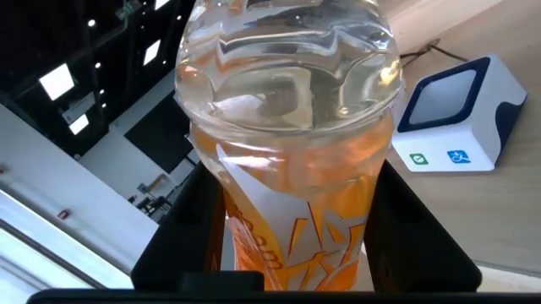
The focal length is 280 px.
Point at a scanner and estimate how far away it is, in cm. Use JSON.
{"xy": [456, 114], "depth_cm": 28.0}
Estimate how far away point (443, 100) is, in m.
0.311
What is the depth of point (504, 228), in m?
0.231
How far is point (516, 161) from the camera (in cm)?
26.2
